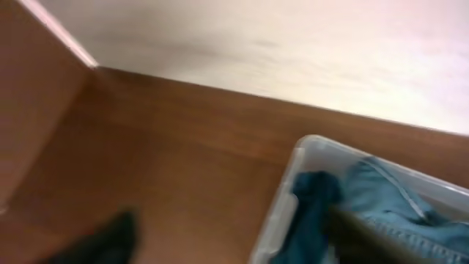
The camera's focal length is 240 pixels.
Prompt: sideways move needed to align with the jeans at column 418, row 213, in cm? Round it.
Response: 23 cm to the right

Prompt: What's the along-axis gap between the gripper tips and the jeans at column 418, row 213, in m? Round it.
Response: 0.16 m

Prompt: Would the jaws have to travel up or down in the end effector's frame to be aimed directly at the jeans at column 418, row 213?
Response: down

